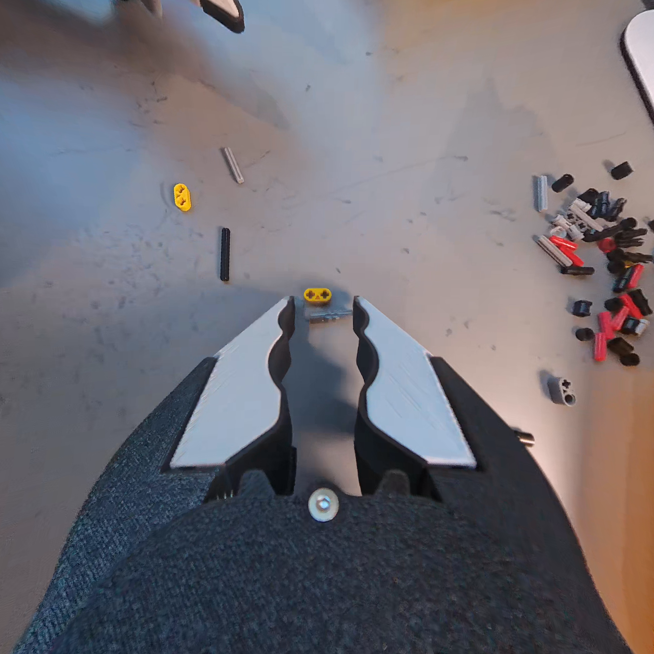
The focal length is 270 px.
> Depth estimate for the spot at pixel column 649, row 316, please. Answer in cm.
16.5
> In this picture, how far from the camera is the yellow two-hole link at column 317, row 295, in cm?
15.6
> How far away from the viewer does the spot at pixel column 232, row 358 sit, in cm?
9.3
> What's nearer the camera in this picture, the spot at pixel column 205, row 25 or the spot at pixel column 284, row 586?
spot at pixel column 284, row 586
